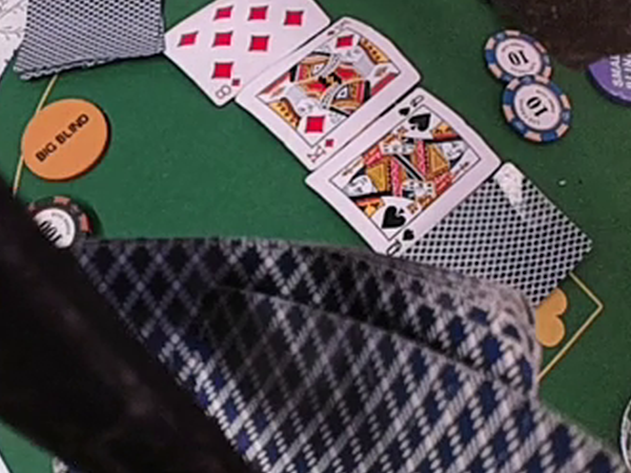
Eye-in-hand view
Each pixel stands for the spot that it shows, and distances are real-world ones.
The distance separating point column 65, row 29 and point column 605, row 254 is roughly 32 centimeters.
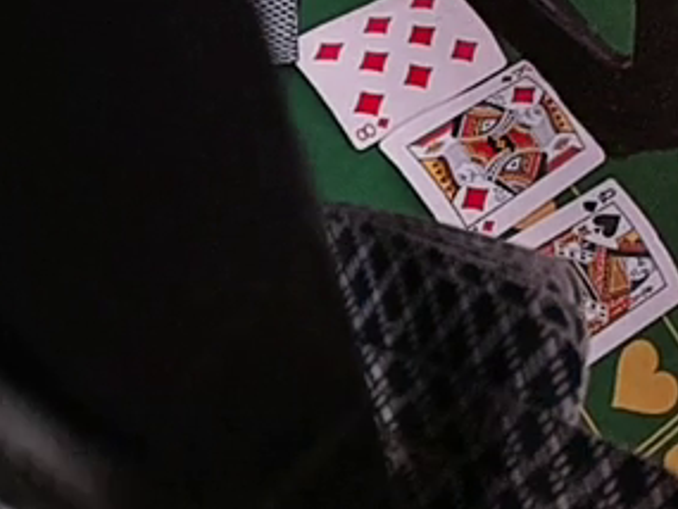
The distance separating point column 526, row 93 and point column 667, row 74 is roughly 24 centimeters.
